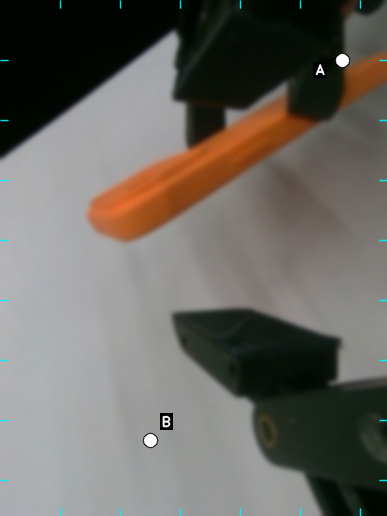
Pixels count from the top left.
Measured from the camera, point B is 20.7 cm away.
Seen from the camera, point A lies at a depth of 13.1 cm.
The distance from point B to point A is 21.4 cm.
